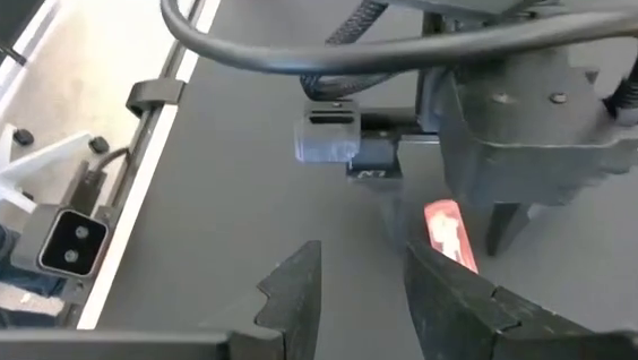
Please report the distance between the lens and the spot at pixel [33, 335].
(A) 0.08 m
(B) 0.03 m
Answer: (B) 0.03 m
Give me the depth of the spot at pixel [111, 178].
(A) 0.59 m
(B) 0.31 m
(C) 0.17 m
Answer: (B) 0.31 m
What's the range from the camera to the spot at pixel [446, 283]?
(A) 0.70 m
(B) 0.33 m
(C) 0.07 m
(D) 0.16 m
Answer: (C) 0.07 m
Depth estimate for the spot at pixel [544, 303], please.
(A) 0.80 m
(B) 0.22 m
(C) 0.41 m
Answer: (B) 0.22 m
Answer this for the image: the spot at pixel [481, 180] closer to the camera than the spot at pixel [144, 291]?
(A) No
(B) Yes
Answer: (B) Yes
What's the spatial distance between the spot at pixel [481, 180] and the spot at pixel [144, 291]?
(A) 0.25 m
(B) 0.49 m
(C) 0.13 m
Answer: (A) 0.25 m
